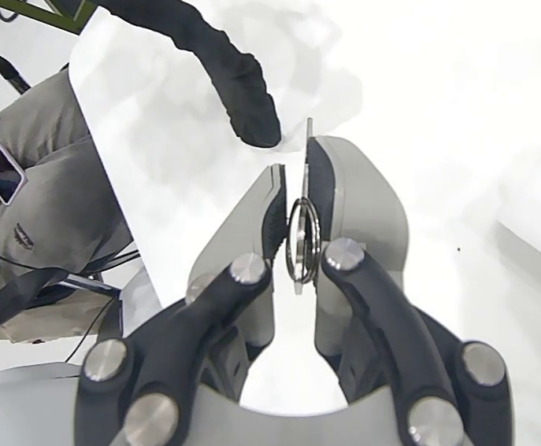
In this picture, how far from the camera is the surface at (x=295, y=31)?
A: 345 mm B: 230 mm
A
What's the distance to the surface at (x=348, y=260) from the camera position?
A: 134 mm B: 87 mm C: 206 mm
B
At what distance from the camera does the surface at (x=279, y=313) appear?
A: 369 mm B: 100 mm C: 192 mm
A
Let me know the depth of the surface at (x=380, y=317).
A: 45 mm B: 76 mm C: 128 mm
B
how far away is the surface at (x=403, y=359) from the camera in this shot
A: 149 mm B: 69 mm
B
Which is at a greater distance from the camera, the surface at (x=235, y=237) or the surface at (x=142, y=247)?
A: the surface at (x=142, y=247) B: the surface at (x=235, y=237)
A
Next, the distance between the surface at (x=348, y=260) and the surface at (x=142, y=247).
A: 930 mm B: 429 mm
B
